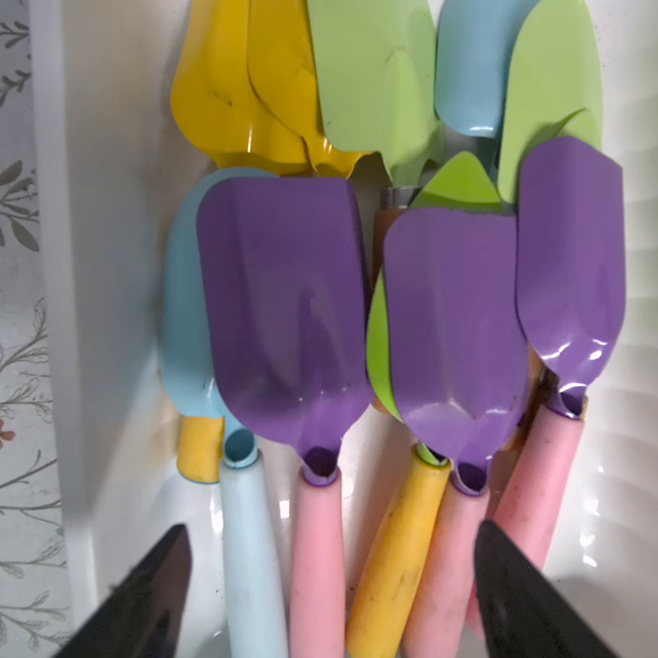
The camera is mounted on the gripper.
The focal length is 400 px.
Prompt: Project the centers of the yellow blade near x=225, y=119 and the purple shovel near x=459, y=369 onto the image's horizontal axis. Which end of the resulting interval, left or right, comes from the yellow blade?
Response: left

Prompt: As the camera sees it, on which side, right or left, is the purple shovel free to be touched without a sideways swipe also catching the yellow blade?
Response: right

